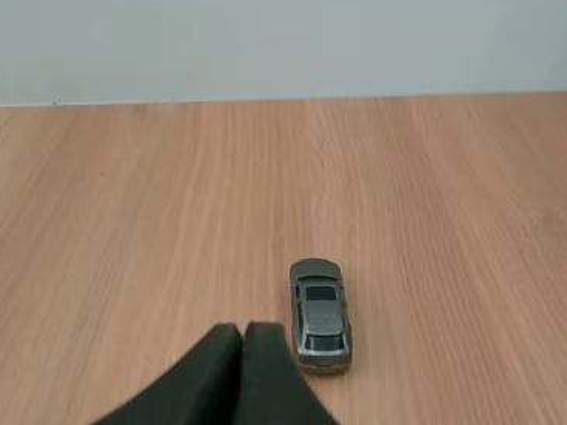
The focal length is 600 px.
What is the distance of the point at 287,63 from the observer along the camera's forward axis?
1.528 ft

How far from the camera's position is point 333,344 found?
10.22 inches

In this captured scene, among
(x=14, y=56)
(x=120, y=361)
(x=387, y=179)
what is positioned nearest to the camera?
(x=120, y=361)

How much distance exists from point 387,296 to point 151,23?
27.7cm

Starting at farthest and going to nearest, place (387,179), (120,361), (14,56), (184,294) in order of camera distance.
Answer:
1. (14,56)
2. (387,179)
3. (184,294)
4. (120,361)

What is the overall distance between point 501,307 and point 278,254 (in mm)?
121

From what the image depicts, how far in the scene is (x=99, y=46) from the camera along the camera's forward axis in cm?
45.8

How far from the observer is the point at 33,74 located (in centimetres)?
47.3

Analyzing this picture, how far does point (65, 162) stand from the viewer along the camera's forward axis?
418mm

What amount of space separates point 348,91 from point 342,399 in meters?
0.287

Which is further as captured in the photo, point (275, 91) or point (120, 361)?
point (275, 91)

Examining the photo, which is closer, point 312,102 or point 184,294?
point 184,294

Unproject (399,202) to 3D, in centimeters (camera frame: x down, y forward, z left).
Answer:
(-0.6, 36.9, -7.2)

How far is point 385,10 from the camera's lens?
439 mm

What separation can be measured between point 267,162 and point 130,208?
3.79 inches

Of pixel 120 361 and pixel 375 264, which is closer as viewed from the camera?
pixel 120 361

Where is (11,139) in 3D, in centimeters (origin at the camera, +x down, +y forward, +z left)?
(-5.4, 44.7, 20.0)

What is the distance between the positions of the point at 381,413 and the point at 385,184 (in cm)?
17.0

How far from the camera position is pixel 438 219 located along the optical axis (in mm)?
353

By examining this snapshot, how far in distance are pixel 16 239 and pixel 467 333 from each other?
25.6cm

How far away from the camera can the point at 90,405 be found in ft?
0.858

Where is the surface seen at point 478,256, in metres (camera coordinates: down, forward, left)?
(0.024, 0.326, -0.108)

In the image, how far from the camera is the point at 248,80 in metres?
0.474
